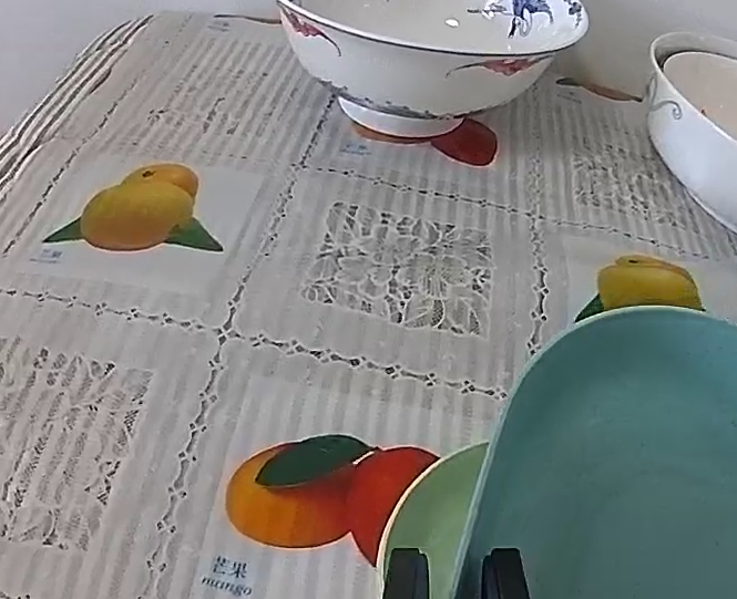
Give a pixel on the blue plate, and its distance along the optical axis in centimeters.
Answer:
(728, 579), 13.2 centimeters

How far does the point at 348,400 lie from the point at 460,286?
80 millimetres

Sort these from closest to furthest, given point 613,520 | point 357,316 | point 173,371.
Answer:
point 613,520
point 173,371
point 357,316

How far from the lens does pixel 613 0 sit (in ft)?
1.433

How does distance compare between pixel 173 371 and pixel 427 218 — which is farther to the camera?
pixel 427 218

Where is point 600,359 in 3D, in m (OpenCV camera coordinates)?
(0.054, 0.013, 0.152)

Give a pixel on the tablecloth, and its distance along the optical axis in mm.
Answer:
(108, 402), 245 mm

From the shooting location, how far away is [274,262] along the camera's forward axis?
0.302 m

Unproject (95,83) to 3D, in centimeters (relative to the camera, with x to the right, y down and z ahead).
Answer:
(-17.5, -14.1, 39.8)

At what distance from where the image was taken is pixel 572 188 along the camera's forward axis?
371mm

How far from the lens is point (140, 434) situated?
0.779ft

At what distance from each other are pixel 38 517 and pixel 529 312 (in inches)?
8.53

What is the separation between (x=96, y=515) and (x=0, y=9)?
1.559 feet

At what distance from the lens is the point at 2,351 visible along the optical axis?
0.255m

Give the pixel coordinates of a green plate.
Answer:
(434, 513)

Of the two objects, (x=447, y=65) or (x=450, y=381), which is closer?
(x=450, y=381)

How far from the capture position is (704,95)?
1.374 ft

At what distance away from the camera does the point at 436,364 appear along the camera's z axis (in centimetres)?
27.2

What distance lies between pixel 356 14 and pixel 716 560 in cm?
38.6

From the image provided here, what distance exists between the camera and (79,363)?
0.255 metres
